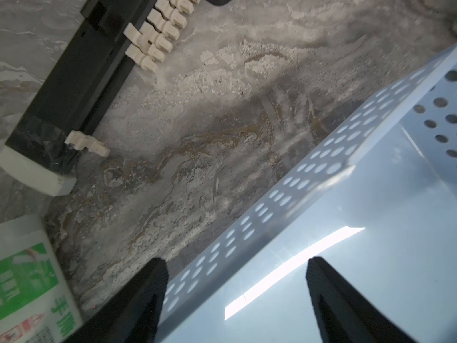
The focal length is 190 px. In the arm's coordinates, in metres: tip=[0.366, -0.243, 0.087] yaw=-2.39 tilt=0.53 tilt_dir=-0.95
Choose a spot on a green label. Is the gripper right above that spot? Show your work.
Green label: at (10, 282)
Going straight down, the gripper lands at: (237, 268)
Error right in the picture ≈ -0.147 m
Error up in the picture ≈ -0.021 m
Picture right, in the arm's axes = (cos(yaw), sin(yaw)) = (cos(-2.39), sin(-2.39)) = (-0.731, -0.683)
Picture up, in the arm's axes = (-sin(yaw), cos(yaw)) = (0.683, -0.731)
Move = error right × picture right + error up × picture up = -0.147 × (-0.731, -0.683) + (-0.021) × (0.683, -0.731) = (0.093, 0.116) m
Target = tip + move = (0.366, -0.243) + (0.093, 0.116) = (0.459, -0.127) m
Length of the move = √(0.093² + 0.116²) = 0.149 m
Lined up (within 0.02 m)? 0.149 ≥ 0.02, so no
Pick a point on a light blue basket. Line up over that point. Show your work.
Light blue basket: at (410, 174)
Going straight down, the gripper lands at: (237, 268)
Error right in the picture ≈ 0.167 m
Error up in the picture ≈ 0.044 m
Picture right, in the arm's axes = (cos(yaw), sin(yaw)) = (cos(-2.39), sin(-2.39)) = (-0.731, -0.683)
Picture up, in the arm's axes = (-sin(yaw), cos(yaw)) = (0.683, -0.731)
Move = error right × picture right + error up × picture up = 0.167 × (-0.731, -0.683) + 0.044 × (0.683, -0.731) = (-0.092, -0.146) m
Target = tip + move = (0.366, -0.243) + (-0.092, -0.146) = (0.274, -0.389) m
Length of the move = √((-0.092)² + (-0.146)²) = 0.173 m
Lined up before moving (within 0.02 m)? 0.173 ≥ 0.02, so no
